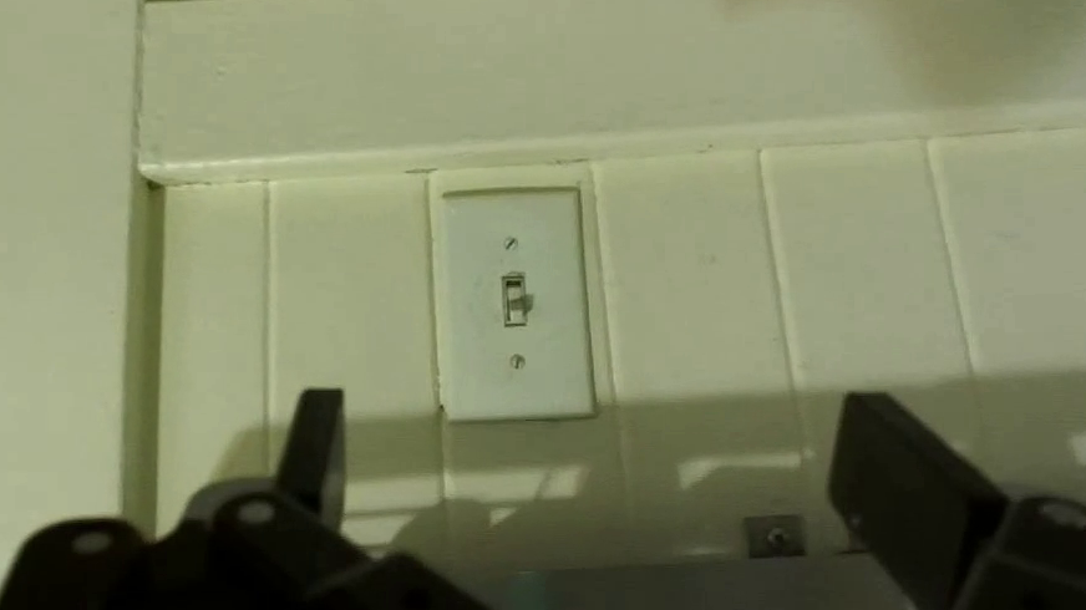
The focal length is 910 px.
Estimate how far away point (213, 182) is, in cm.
47.9
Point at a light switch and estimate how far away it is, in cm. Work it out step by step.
Pixel: (508, 252)
Edges: (508, 190), (518, 419)
Span in pixels = √((518 - 508)² + (419 - 190)²) = 229 px
Real span ≈ 11.6 cm
Distance = focal length · real span / span in pixels = 910 · 11.6 / 229 = 46.1 cm
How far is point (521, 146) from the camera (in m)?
0.455
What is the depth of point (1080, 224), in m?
0.437
